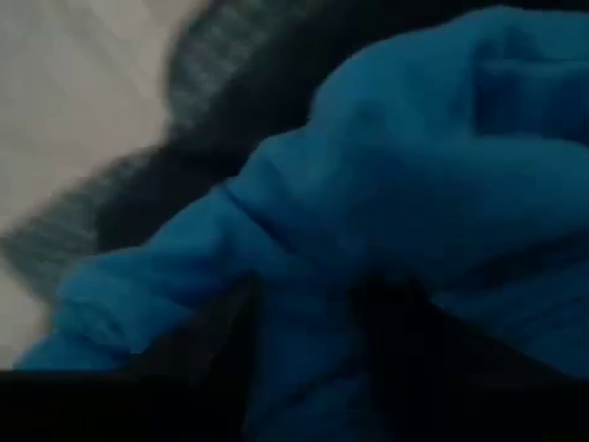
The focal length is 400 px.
Straight-line distance, the surface at (66, 26) to the surface at (336, 316): 22.9 cm.
The surface at (336, 316) appears at a camera distance of 10.2 cm.
Seen from the camera, the surface at (295, 197) lies at a depth of 9.7 cm.
Measured from the camera, the surface at (311, 381) is 9.9 cm away.
In camera coordinates, the surface at (66, 26) has a depth of 22.0 cm.
